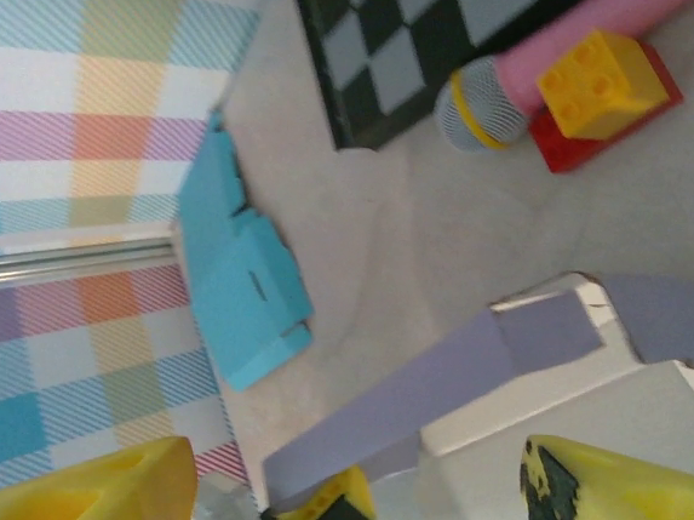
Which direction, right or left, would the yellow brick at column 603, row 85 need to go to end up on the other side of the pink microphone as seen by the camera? left
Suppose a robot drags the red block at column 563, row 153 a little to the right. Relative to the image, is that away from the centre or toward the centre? away from the centre
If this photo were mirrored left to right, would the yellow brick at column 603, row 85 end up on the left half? yes
